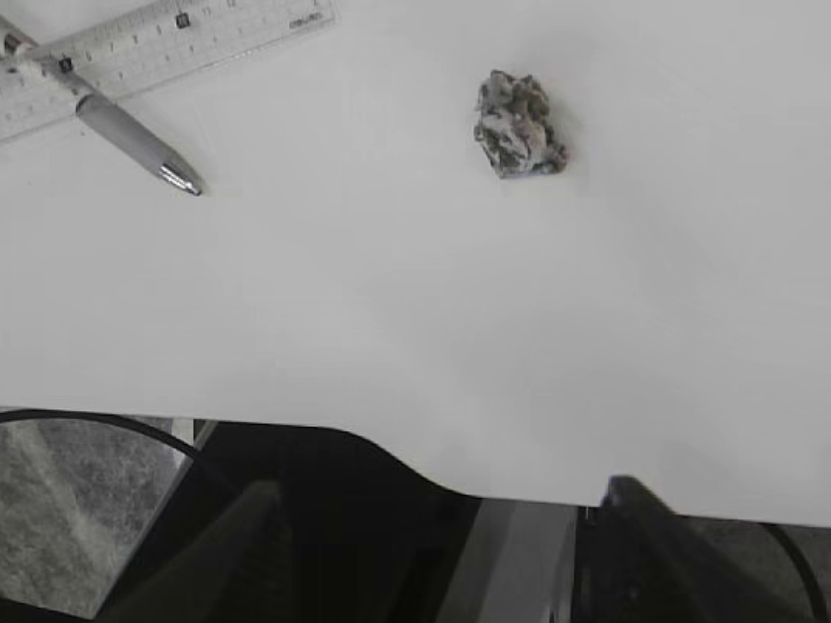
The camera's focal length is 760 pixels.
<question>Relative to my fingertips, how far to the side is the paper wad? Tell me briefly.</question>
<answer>It comes to 0.030 m to the right.</answer>
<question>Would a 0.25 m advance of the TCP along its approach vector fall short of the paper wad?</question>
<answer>No</answer>
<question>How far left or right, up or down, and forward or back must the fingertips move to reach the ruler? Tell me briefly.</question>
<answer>The ruler is 0.111 m to the left, 0.052 m up and 0.213 m forward.</answer>
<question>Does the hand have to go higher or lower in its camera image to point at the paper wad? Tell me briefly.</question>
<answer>Should be up.</answer>
